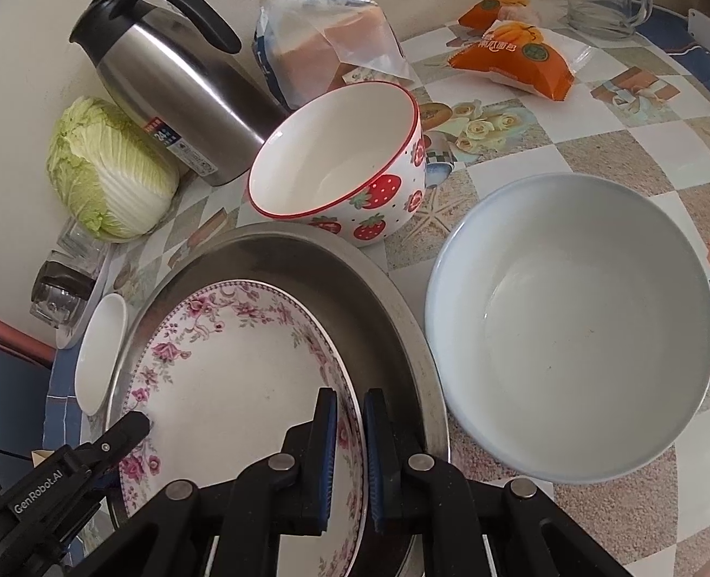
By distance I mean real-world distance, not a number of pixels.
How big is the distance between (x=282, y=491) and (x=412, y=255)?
153mm

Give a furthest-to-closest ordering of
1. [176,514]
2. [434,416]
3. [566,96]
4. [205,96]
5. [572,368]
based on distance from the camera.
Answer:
1. [205,96]
2. [566,96]
3. [572,368]
4. [434,416]
5. [176,514]

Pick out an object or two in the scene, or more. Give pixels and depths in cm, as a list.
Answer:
- pink-flowered white plate (231, 377): 16.7 cm
- steel basin (393, 318): 11.4 cm

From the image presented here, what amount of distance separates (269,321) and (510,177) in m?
0.166

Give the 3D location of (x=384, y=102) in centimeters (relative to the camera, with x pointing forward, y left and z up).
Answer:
(19.0, -2.0, 12.0)

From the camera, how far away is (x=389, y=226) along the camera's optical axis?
0.188 meters

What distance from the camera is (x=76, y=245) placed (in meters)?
0.439

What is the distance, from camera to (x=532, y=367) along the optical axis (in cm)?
12.7

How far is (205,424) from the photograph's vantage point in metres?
0.165

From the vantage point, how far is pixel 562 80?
0.176m

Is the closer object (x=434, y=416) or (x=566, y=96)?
(x=434, y=416)

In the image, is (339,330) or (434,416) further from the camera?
(339,330)

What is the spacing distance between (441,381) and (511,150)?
0.172m

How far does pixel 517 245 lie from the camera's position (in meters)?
0.129

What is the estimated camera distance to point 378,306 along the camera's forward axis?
0.118 meters

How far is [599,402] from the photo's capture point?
0.107 metres

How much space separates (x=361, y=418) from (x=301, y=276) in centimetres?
7.2

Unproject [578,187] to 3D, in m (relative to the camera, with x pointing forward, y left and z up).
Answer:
(0.110, -0.092, 0.043)
